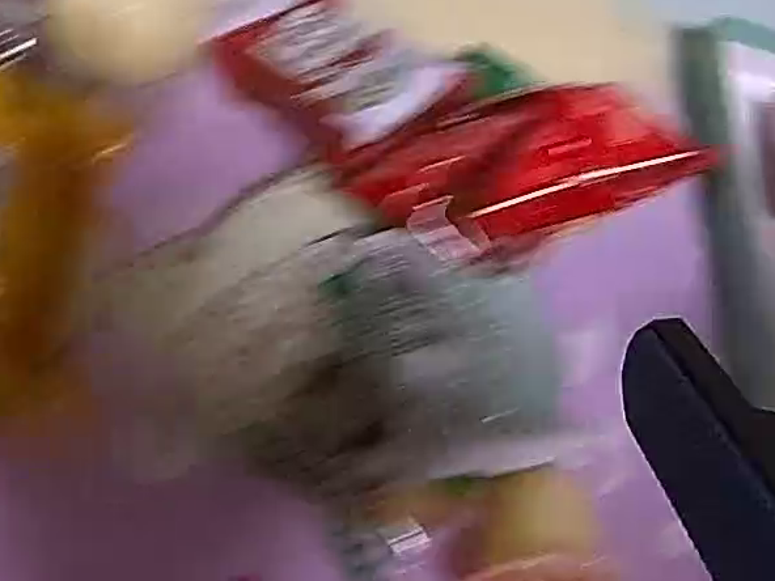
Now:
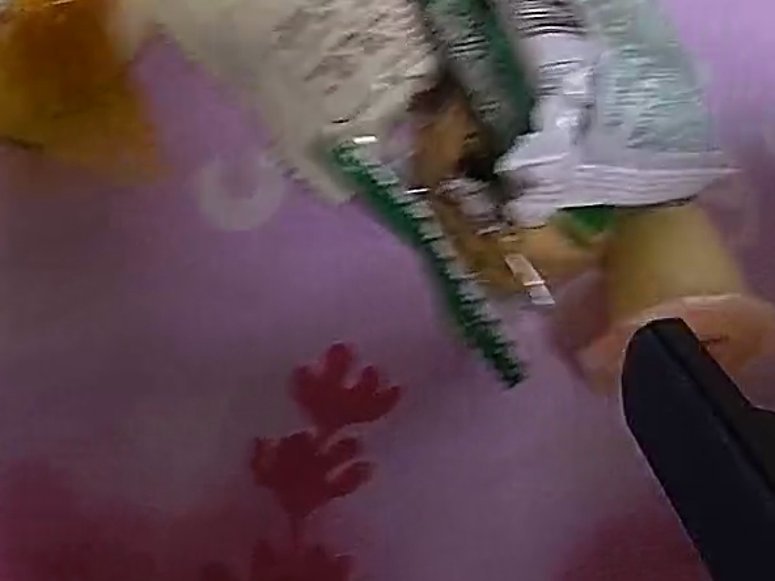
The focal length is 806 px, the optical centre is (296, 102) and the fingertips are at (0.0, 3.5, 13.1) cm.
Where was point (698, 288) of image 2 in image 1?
[550, 543]
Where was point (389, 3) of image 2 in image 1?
[295, 296]
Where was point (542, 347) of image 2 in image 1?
[421, 578]
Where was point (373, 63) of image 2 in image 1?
[281, 346]
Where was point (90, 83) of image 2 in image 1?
[44, 354]
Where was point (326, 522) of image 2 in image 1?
out of view
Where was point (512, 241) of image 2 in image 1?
[395, 499]
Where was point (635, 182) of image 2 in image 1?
[495, 460]
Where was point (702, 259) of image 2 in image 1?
[560, 514]
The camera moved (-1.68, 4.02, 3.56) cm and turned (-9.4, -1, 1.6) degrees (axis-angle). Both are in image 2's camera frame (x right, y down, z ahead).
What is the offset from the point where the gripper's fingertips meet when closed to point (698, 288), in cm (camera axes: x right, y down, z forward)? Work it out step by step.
Same point in image 1: (550, 543)
Lens distortion: large, but it has little effect on this depth
With the camera's turn undone = (550, 543) rotated by (9.4, 1, -1.6) degrees = (557, 379)
Disparity in x = 557 - 698 = -141 px
Pixels from centre = 557 - 296 = 261 px
Depth = (focal length · move right - pixels from centre · move ahead) / disparity = (806 · (-1.68) - 261 · 3.56) / (-141) = (-1354.08 - 929.16) / (-141) = -2283.24 / (-141) = 16.2 cm
Right of the camera ≈ 9.0 cm
Down from the camera ≈ 4.2 cm
From the fingertips = (right, down, depth) - fingertips = (9.0, 4.2, 16.2) - (0.0, 3.5, 13.1) = (9.0, 0.7, 3.1) cm
Would the fingertips close on that exact spot? no
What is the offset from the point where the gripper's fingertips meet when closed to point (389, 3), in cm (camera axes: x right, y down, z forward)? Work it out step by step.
Same point in image 1: (295, 296)
Lens distortion: small
With the camera's turn undone = (295, 296) rotated by (9.4, 1, -1.6) degrees = (312, 160)
Disparity in y = 160 - 3 = 157 px
Pixels from centre = 160 - 102 = 58 px
Depth = (focal length · move down - pixels from centre · move ahead) / disparity = (806 · 4.02 - 58 · 3.56) / 157 = (3240.12 - 206.48) / 157 = 3033.64 / 157 = 19.3 cm
Right of the camera = (x - centre x) · depth / focal length = (389 - 296) · 19.3 / 806 = 2.2 cm
Down from the camera = (y - centre y) · depth / focal length = (3 - 102) · 19.3 / 806 = -2.4 cm
From the fingertips = (right, down, depth) - fingertips = (2.2, -2.4, 19.3) - (0.0, 3.5, 13.1) = (2.2, -5.9, 6.2) cm
Would the fingertips close on that exact spot? no
